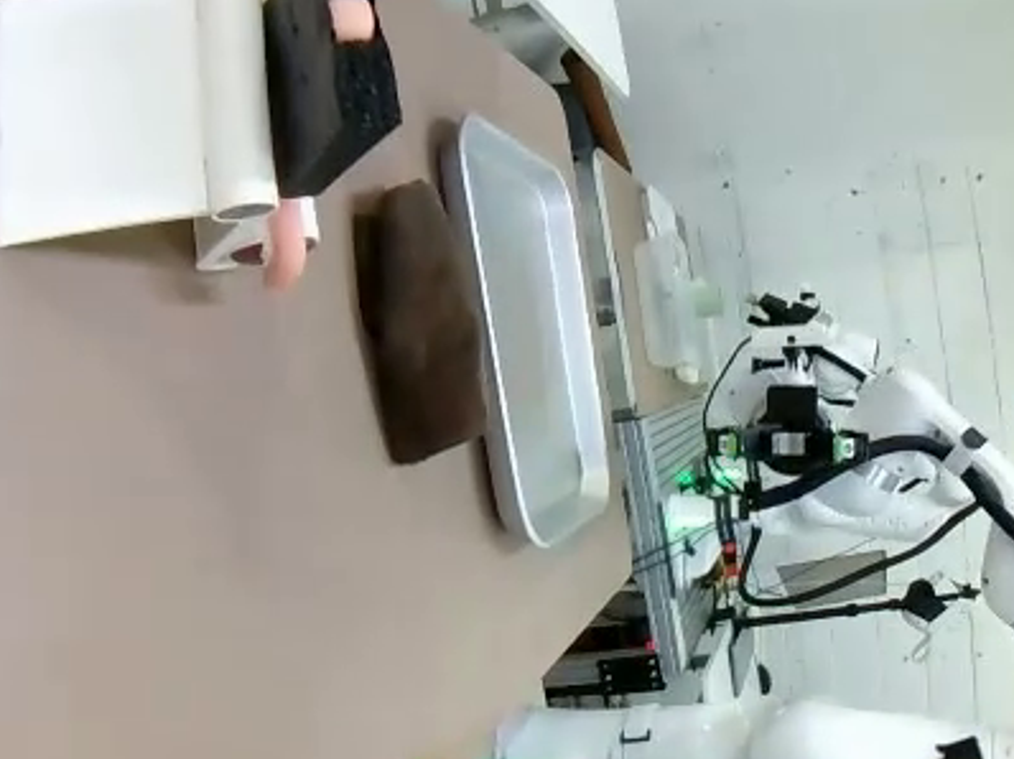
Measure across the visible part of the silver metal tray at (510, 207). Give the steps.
True size ≈ 37.3 cm
Opposite edges: (497, 129), (565, 538)
Apparent size = √((565 - 497)² + (538 - 129)²) = 415 px
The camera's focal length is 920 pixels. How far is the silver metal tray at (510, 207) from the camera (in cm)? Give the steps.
Distance = focal length · true size / apparent size = 920 · 37.3 / 415 = 82.7 cm
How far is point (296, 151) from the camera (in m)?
0.304
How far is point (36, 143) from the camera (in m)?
0.281
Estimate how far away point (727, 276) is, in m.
3.848
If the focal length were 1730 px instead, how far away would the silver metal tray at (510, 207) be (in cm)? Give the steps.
Distance = focal length · true size / apparent size = 1730 · 37.3 / 415 = 155.5 cm
